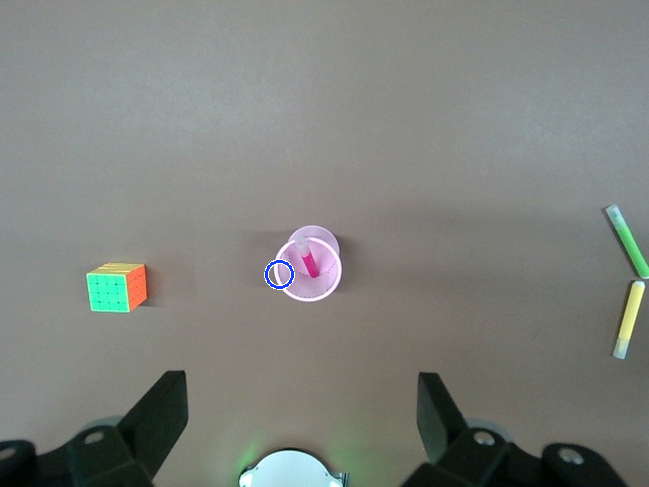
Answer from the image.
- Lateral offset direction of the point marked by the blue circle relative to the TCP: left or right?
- Left
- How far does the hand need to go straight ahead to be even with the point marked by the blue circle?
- 15in
